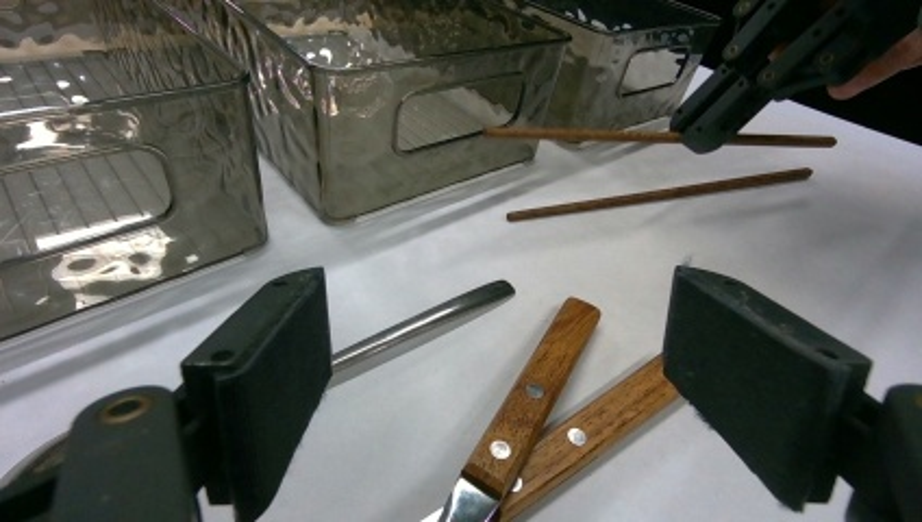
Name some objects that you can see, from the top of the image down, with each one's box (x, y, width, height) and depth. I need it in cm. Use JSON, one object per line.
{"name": "transparent gray plastic bin", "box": [0, 0, 267, 339], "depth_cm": 14.9}
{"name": "transparent gray plastic bin", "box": [172, 0, 396, 222], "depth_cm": 19.5}
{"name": "transparent gray plastic bin", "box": [515, 0, 205, 128], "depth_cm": 30.8}
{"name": "silver metal utensil", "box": [328, 281, 187, 106], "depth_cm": 17.6}
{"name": "wooden handle knife", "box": [426, 298, 174, 224], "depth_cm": 13.3}

